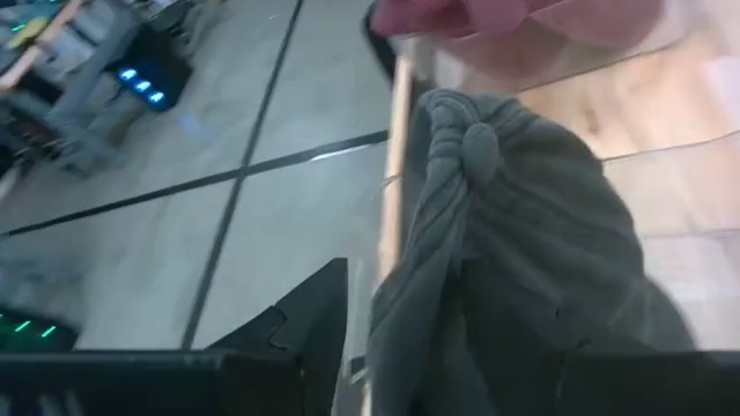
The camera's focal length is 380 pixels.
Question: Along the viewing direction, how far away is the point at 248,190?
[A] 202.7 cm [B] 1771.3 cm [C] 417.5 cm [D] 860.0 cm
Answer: [A] 202.7 cm

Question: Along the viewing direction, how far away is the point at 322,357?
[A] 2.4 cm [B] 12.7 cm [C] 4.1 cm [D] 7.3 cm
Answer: [D] 7.3 cm

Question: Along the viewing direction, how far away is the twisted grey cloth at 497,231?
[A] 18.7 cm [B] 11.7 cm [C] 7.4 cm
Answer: [B] 11.7 cm

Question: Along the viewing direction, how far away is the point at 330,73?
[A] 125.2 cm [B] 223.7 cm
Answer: [B] 223.7 cm

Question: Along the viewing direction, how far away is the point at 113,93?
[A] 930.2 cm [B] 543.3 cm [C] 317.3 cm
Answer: [C] 317.3 cm

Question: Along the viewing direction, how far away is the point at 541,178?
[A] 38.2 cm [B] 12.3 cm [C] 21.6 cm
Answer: [B] 12.3 cm

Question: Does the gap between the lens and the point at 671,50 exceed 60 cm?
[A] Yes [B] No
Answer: [B] No

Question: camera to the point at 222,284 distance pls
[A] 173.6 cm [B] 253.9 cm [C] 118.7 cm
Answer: [A] 173.6 cm

